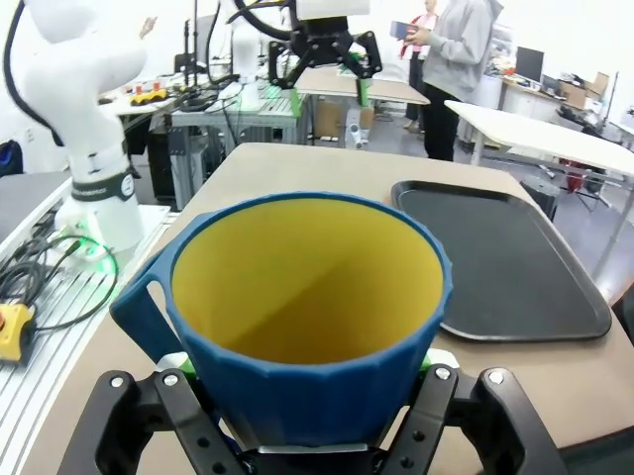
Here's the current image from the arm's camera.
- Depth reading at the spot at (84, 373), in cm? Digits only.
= 26
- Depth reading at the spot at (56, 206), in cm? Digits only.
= 68
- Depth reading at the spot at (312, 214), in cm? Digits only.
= 13
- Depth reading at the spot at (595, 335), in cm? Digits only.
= 30
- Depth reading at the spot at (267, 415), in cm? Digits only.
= 8
